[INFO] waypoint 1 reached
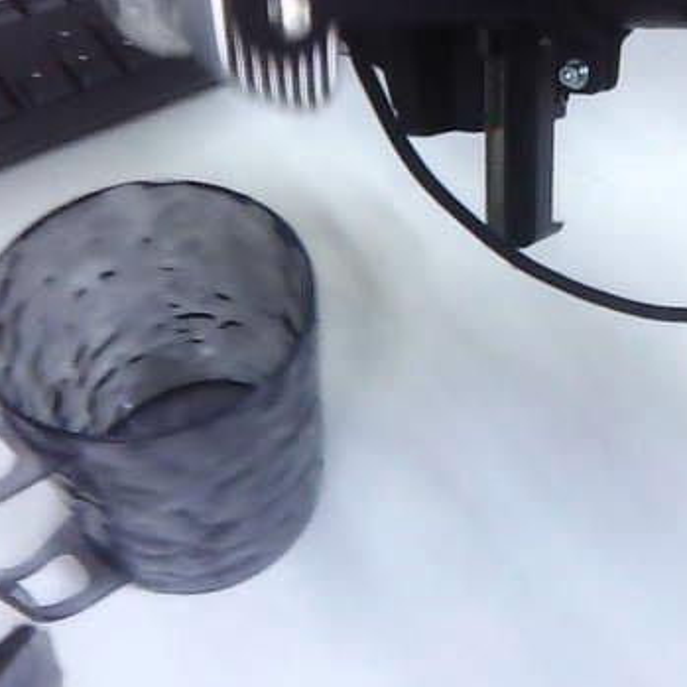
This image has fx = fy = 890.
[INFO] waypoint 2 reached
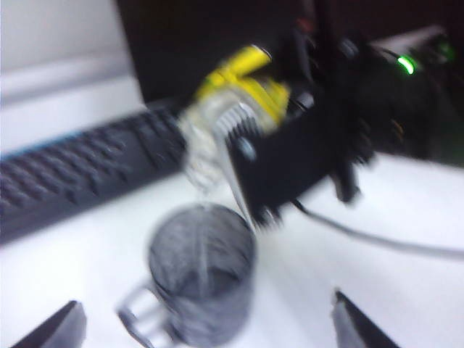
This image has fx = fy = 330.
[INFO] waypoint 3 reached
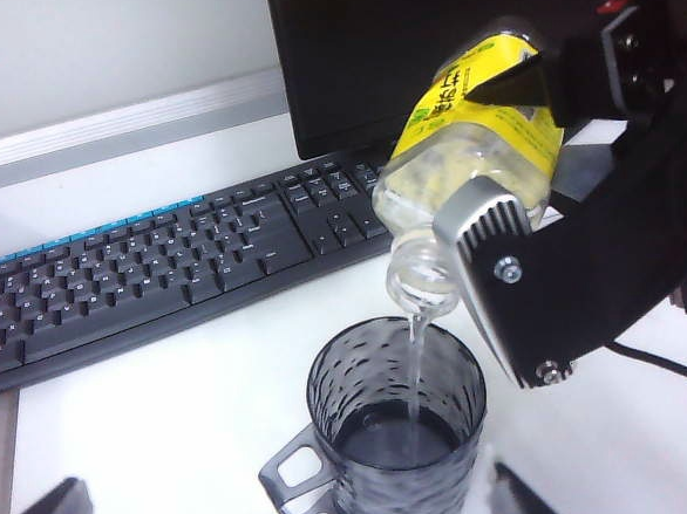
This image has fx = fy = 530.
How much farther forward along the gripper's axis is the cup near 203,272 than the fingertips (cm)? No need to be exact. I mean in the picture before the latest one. about 17 cm
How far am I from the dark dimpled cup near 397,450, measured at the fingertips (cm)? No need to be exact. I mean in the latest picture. about 23 cm
